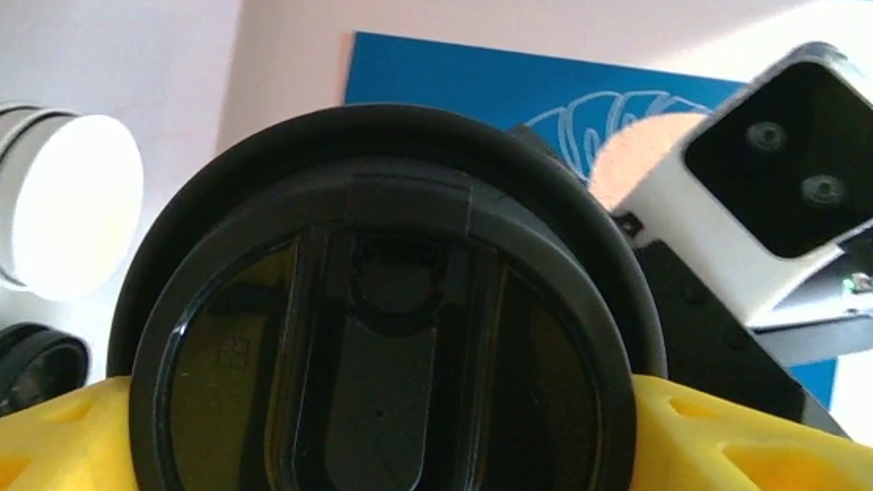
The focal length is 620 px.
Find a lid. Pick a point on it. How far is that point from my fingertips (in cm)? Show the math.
Where the fingertips would meet: pixel (381, 413), depth: about 9.4 cm
Lid: pixel (381, 372), depth: about 8.3 cm
Forward = object depth - fingertip depth = 8.3 - 9.4 = -1.1 cm
Right of the fingertips: about 0.0 cm
Down from the fingertips: about -1.0 cm
Total distance = sqrt(forward^2 + right^2 + down^2) = sqrt((-1.1)^2 + 0.0^2 + (-1.0)^2) = 1.5 cm
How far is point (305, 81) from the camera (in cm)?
81.2
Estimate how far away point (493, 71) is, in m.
0.772
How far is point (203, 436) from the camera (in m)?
0.084
